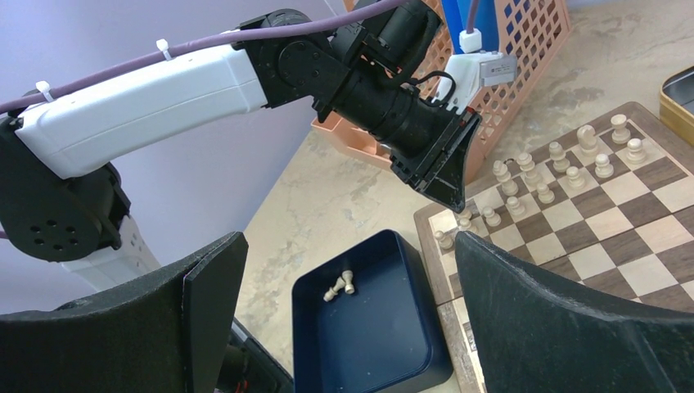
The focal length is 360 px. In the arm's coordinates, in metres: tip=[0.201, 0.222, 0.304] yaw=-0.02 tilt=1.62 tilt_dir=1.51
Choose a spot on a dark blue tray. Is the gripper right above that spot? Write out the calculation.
Dark blue tray: at (369, 343)
Going straight down, the gripper lands at: (534, 387)
Offset right in the picture ~ -0.185 m
Offset up in the picture ~ 0.084 m
Picture right, in the arm's axes = (cos(yaw), sin(yaw)) = (cos(-0.02), sin(-0.02)) = (1.000, -0.020)
Picture up, in the arm's axes = (-sin(yaw), cos(yaw)) = (0.020, 1.000)
Move = offset right * picture right + offset up * picture up = -0.185 * (1.000, -0.020) + 0.084 * (0.020, 1.000) = (-0.183, 0.088) m
Goal = tip + move = (0.201, 0.222) + (-0.183, 0.088) = (0.018, 0.310) m
Distance to move = sqrt((-0.183)**2 + 0.088**2) = 0.203 m
Lined up (within 0.02 m)? 0.203 >= 0.02, so no
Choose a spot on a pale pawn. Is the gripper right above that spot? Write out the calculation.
Pale pawn: at (620, 134)
Going straight down, the gripper lands at: (534, 387)
Offset right in the picture ~ 0.167 m
Offset up in the picture ~ 0.215 m
Picture right, in the arm's axes = (cos(yaw), sin(yaw)) = (cos(-0.02), sin(-0.02)) = (1.000, -0.020)
Picture up, in the arm's axes = (-sin(yaw), cos(yaw)) = (0.020, 1.000)
Move = offset right * picture right + offset up * picture up = 0.167 * (1.000, -0.020) + 0.215 * (0.020, 1.000) = (0.171, 0.212) m
Goal = tip + move = (0.201, 0.222) + (0.171, 0.212) = (0.372, 0.434) m
Distance to move = sqrt(0.171**2 + 0.212**2) = 0.272 m
Lined up (within 0.02 m)? 0.272 >= 0.02, so no
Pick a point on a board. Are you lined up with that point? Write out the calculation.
Board: at (608, 237)
Going straight down, the gripper lands at: (534, 387)
Offset right in the picture ~ 0.109 m
Offset up in the picture ~ 0.112 m
Picture right, in the arm's axes = (cos(yaw), sin(yaw)) = (cos(-0.02), sin(-0.02)) = (1.000, -0.020)
Picture up, in the arm's axes = (-sin(yaw), cos(yaw)) = (0.020, 1.000)
Move = offset right * picture right + offset up * picture up = 0.109 * (1.000, -0.020) + 0.112 * (0.020, 1.000) = (0.111, 0.110) m
Goal = tip + move = (0.201, 0.222) + (0.111, 0.110) = (0.312, 0.332) m
Distance to move = sqrt(0.111**2 + 0.110**2) = 0.156 m
Lined up (within 0.02 m)? 0.156 >= 0.02, so no
